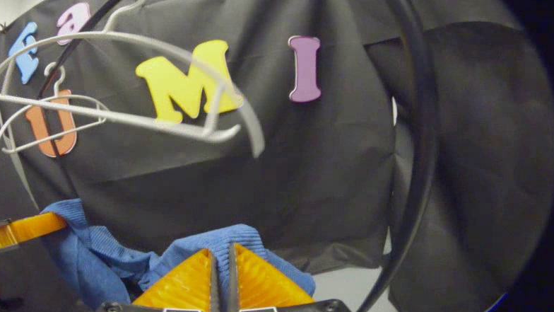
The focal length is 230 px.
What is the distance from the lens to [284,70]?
77.0 centimetres

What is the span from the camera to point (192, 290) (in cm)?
8.0

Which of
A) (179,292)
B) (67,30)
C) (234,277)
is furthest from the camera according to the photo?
(67,30)

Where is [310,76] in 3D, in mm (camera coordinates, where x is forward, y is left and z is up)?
(805, -140, 333)

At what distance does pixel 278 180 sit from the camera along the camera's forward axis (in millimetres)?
889

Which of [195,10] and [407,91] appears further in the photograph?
[407,91]

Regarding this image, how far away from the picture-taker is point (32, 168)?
554 mm

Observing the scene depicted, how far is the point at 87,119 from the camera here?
0.616m

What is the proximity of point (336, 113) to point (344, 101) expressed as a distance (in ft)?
0.218

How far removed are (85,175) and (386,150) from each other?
52.22 inches

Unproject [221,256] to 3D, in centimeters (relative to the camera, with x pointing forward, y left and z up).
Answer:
(12.4, 3.1, -7.1)

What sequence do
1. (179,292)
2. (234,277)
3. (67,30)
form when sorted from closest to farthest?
(179,292), (234,277), (67,30)

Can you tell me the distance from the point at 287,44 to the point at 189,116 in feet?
1.554

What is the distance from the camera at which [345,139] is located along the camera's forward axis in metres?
0.914

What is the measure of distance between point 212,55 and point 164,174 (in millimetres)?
524

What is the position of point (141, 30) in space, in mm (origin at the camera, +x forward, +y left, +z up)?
(590, 452, 527)

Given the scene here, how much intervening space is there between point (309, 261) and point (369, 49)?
120.9 cm

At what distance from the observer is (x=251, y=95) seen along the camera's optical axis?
30.03 inches

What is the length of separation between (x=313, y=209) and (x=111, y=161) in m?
0.873

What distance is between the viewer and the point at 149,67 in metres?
0.636

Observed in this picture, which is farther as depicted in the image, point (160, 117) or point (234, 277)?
point (160, 117)

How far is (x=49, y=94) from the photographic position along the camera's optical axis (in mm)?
516

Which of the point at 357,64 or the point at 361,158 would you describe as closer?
the point at 357,64
